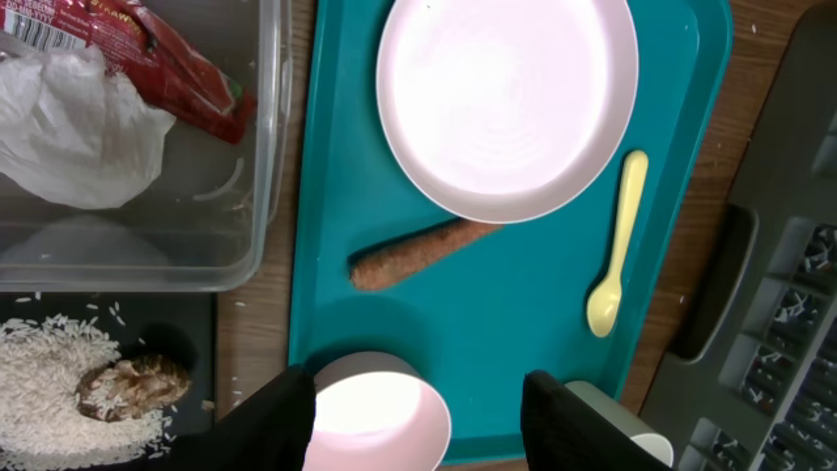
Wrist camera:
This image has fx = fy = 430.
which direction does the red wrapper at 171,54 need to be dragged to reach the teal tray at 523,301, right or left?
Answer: Right.
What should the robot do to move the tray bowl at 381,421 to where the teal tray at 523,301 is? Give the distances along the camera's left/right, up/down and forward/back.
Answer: Right by 11.8 centimetres, up by 9.6 centimetres, forward by 1.3 centimetres.
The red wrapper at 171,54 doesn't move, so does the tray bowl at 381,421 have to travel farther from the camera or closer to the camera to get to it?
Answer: Closer.
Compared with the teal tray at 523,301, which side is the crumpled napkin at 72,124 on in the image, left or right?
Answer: Left.
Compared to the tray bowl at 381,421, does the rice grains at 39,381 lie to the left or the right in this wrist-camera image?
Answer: Left.
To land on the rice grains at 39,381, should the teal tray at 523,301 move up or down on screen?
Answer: Down.
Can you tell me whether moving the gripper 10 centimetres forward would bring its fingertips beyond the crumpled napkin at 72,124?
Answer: No.
